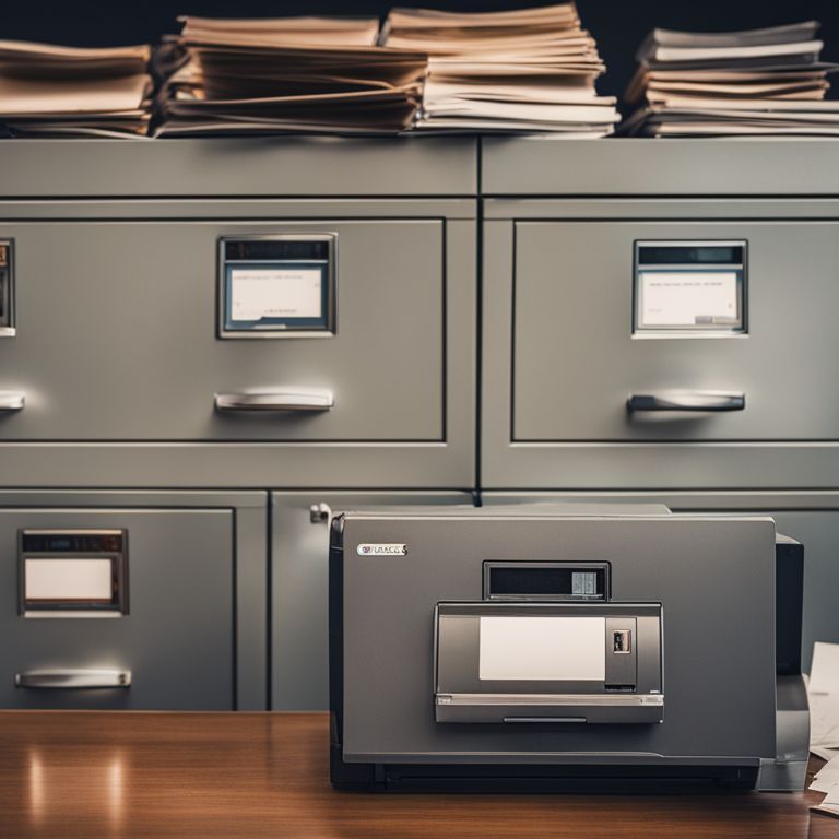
Q: What distance separates the printer paper slot from the camera? Round it. Reply in plain English.
A: 3 feet from the camera.
Q: What distance separates the pile of papers located at column 288, row 77 from the camera? Round it. Reply in plain English.
A: 4 feet from the camera.
Q: What distance separates the printer front panel from the camera? Round it. Reply in plain English.
A: 3 feet from the camera.
Q: What distance separates the gray metal drawer front located at column 132, row 340 from the camera? Round it. Reply in plain English.
A: 4 feet from the camera.
